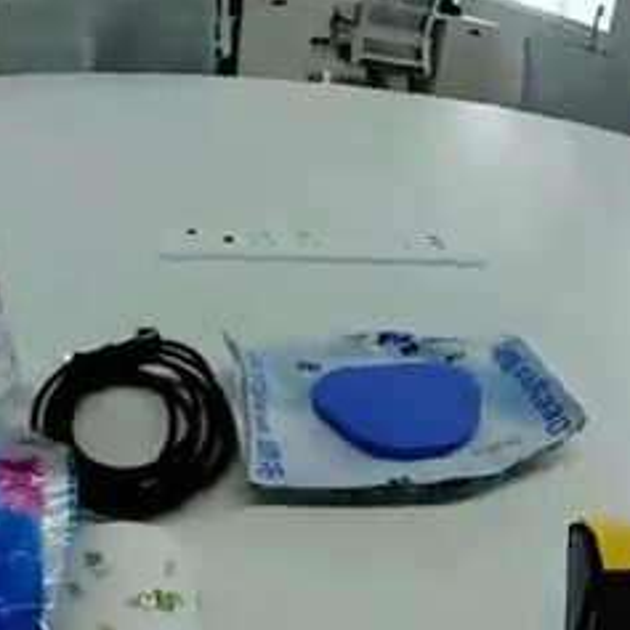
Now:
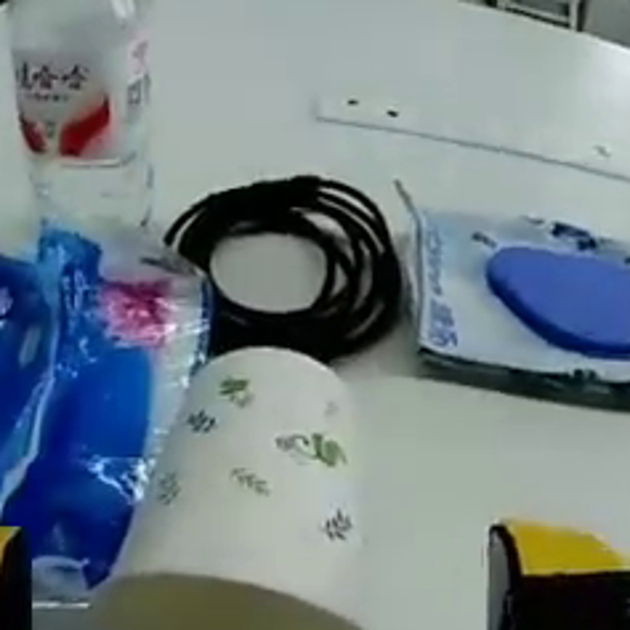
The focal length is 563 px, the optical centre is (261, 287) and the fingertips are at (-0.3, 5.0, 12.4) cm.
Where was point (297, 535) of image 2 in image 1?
out of view
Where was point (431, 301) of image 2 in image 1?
[258, 440]
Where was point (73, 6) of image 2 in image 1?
out of view
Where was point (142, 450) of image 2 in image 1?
[42, 597]
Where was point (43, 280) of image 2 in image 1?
out of view
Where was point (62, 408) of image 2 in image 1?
out of view
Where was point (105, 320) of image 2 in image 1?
out of view
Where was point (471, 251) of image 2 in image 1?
[297, 381]
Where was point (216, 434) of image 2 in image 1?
[85, 600]
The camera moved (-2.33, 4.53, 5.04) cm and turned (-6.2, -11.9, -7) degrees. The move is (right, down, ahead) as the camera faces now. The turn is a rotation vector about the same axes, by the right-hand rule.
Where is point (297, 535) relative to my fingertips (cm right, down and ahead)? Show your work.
Same point in image 1: out of view, so can't triangulate
Depth by eye: about 10.4 cm
Right of the camera: about 0.7 cm
Down from the camera: about 4.9 cm
From the fingertips = (right, down, depth) - fingertips = (0.7, 4.9, 10.4) - (-0.3, 5.0, 12.4) = (1.0, -0.1, -2.0) cm
If I closed now, would that point be between the fingertips? yes
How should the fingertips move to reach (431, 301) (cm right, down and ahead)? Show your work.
Same point in image 1: (258, 440)
Lens distortion: small
Corrected for the turn = (258, 440) rotated by (6.2, 11.9, 7) degrees = (360, 384)
Disparity in y = 384 - 301 = 83 px
Pixels from centre = 384 - 287 = 97 px
Depth = (focal length * move down - pixels from centre * move ahead) / disparity = (563 * 4.53 - 97 * 5.04) / 83 = (2550.39 - 488.88) / 83 = 2061.51 / 83 = 24.8 cm
Right of the camera: about 7.8 cm
Down from the camera: about 0.6 cm
From the fingertips = (right, down, depth) - fingertips = (7.8, 0.6, 24.8) - (-0.3, 5.0, 12.4) = (8.1, -4.4, 12.4) cm
If I closed now, would that point be between the fingertips? no
